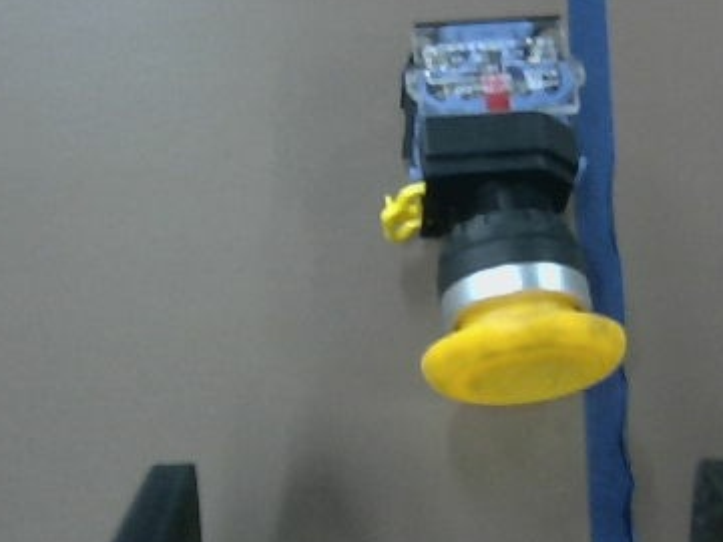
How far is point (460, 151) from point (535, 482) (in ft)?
0.212

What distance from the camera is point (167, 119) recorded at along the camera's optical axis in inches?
8.48

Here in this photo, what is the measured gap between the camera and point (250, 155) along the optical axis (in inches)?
8.29

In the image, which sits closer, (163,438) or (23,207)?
(163,438)

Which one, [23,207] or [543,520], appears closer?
[543,520]

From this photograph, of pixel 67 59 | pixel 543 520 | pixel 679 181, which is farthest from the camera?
pixel 67 59

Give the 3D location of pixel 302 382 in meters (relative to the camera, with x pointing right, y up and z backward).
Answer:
(-0.012, -0.023, -0.190)

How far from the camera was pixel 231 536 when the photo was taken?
0.588 ft

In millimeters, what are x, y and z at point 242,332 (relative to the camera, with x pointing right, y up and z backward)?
(-25, -13, -195)

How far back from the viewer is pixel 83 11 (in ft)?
0.749

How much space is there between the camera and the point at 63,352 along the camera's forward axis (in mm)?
196

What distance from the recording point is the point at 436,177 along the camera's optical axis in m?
0.174

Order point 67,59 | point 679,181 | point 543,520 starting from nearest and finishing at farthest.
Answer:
point 543,520 → point 679,181 → point 67,59

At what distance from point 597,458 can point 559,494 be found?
10 mm

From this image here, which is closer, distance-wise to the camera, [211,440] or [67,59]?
[211,440]

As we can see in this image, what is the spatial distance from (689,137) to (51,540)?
0.513ft

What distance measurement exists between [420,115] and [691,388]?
0.076 m

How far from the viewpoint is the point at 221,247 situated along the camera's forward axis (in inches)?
7.96

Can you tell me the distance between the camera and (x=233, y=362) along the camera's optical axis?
7.58 inches

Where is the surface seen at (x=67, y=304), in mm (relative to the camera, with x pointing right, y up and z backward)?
(-62, -7, -200)

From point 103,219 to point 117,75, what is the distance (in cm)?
3.7

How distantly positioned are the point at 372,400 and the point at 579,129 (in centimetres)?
7.6

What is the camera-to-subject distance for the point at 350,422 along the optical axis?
0.186m
